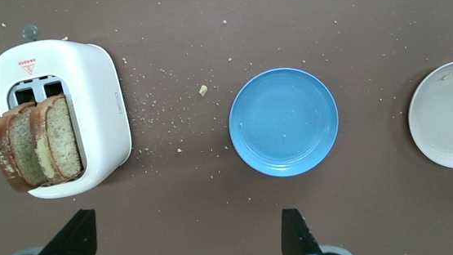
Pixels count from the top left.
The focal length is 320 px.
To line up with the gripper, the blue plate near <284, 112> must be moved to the left in this image.
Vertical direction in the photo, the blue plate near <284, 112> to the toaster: up.
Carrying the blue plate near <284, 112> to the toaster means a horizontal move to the left in the frame.
